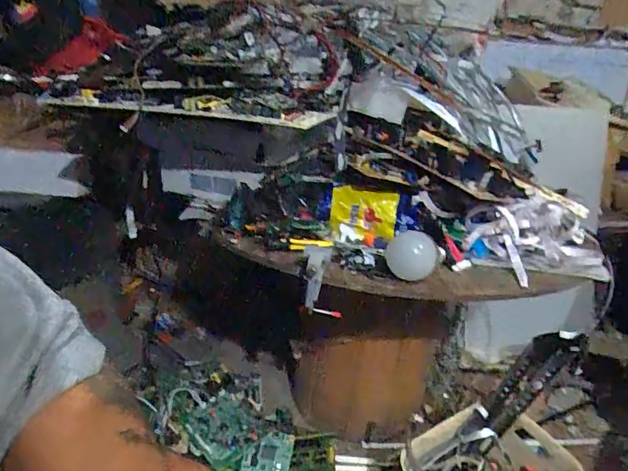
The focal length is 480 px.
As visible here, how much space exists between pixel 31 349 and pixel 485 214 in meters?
0.611

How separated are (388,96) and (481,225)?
303 millimetres

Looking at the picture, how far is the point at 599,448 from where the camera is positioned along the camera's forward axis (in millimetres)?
1054

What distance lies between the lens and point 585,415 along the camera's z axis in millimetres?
1135

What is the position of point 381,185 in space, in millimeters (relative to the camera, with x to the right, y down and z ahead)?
(100, -74, 718)

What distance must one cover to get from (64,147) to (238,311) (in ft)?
1.684

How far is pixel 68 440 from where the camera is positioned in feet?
0.842

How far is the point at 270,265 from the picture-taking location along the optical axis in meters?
0.661

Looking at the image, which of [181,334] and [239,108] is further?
[181,334]

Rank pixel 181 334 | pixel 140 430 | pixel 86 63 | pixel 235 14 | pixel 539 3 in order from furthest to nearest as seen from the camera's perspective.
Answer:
pixel 539 3, pixel 181 334, pixel 86 63, pixel 235 14, pixel 140 430

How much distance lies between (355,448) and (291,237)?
0.522 m

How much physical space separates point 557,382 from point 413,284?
82.1 centimetres

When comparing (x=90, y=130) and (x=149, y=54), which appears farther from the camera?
(x=90, y=130)

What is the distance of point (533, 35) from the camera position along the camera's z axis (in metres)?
1.691

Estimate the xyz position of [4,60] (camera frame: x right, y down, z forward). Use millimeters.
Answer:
(-618, -349, 966)

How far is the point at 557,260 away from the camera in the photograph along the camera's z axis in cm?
70.6

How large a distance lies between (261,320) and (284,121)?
58.3 centimetres

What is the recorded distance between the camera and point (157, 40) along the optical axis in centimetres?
81.1

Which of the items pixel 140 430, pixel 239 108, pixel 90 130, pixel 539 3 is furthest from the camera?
pixel 539 3

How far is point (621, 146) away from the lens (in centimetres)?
168.9

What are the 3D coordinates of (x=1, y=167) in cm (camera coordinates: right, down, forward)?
(-70.0, -15.3, 108.4)

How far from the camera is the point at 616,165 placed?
68.98 inches

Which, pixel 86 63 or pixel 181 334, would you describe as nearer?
pixel 86 63
